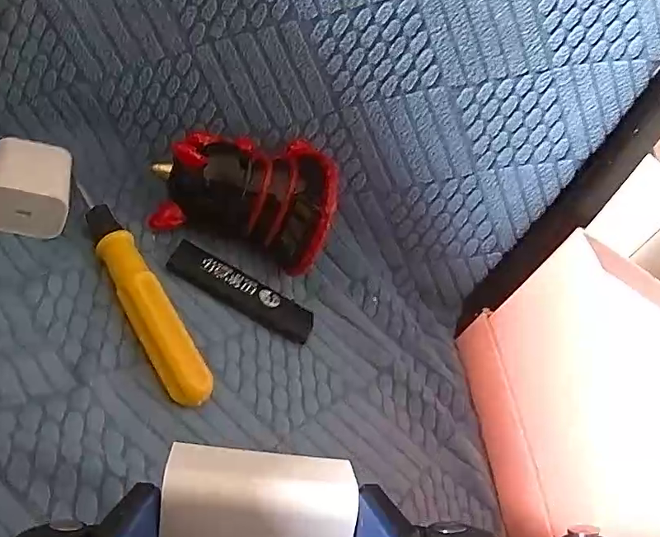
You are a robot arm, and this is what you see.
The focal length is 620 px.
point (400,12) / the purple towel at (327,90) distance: not in the image
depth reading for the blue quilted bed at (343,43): 33.7 centimetres
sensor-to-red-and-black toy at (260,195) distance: 34.4 centimetres
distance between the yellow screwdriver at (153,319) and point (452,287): 23.3 centimetres
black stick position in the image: (240,280)
